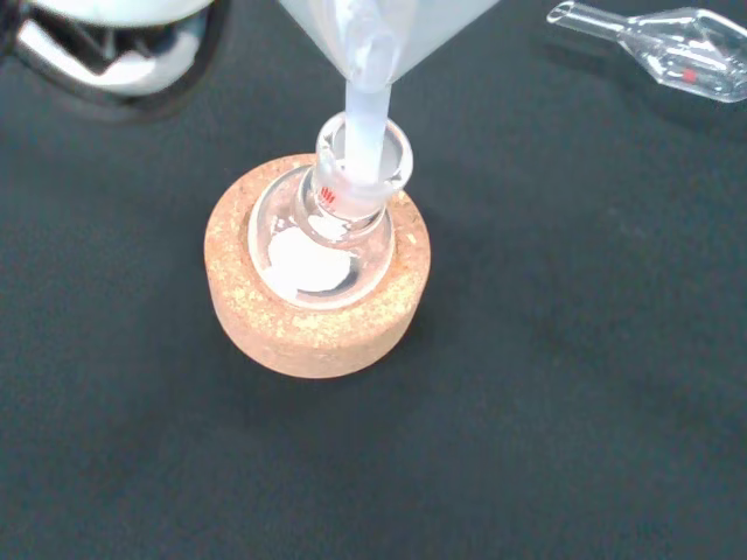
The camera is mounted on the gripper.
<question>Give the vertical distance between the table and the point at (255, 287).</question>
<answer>Its height is 1 in.</answer>
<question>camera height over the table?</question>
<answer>It's 10 in up.</answer>
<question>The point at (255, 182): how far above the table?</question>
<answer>It's 1 in up.</answer>
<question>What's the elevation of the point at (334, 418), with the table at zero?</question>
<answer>Its height is 0 in.</answer>
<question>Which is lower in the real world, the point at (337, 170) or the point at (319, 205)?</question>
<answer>It's the point at (319, 205).</answer>
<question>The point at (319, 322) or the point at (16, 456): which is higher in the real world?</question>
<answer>It's the point at (319, 322).</answer>
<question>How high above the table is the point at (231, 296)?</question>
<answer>Its height is 1 in.</answer>
